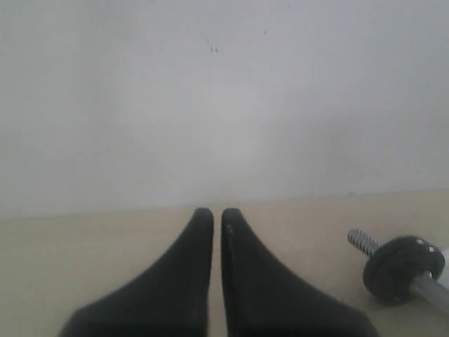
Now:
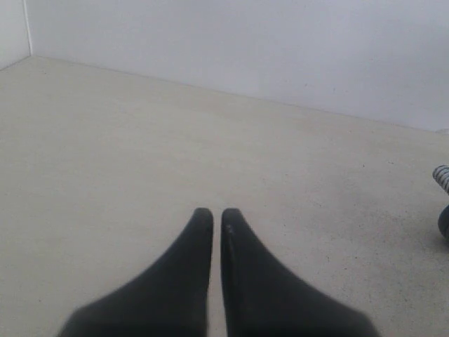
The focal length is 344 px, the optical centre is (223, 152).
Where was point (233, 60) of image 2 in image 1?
[151, 179]
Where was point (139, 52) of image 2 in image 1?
[57, 195]
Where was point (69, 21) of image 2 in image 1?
out of view
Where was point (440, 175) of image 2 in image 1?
[353, 238]
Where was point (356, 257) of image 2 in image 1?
out of view
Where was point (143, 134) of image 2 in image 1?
[70, 280]
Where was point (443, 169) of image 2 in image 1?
[353, 233]
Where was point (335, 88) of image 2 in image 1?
[250, 181]
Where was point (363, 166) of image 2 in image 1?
[291, 248]
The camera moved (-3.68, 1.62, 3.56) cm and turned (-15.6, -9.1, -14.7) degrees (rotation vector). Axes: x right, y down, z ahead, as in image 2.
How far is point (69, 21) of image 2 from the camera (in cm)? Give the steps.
In image 1: out of view, so can't triangulate
Estimated depth ≈ 62.6 cm
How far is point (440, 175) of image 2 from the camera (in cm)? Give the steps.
In image 1: (353, 238)
Lens distortion: small
Corrected for the turn = (353, 238) rotated by (15.6, 9.1, 14.7) degrees = (397, 184)
Disparity in x = 397 − 440 = -43 px
Pixels from centre = 397 − 223 = 174 px
Depth = (focal length × move right − pixels from centre × move ahead) ÷ disparity = (344 × (-3.68) − 174 × 3.56) ÷ (-43) = (-1265.92 − 619.44) ÷ (-43) = -1885.36 ÷ (-43) = 43.8 cm
